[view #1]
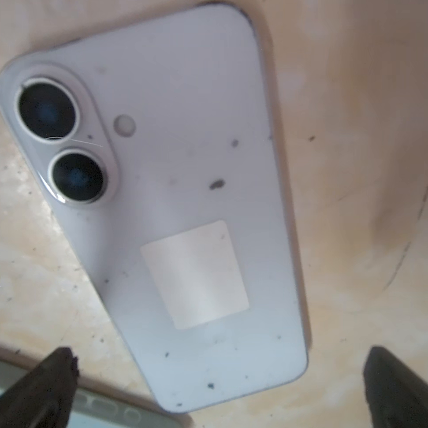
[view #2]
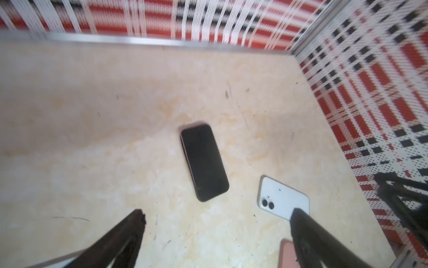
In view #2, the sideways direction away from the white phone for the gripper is left.
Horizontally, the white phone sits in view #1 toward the left.
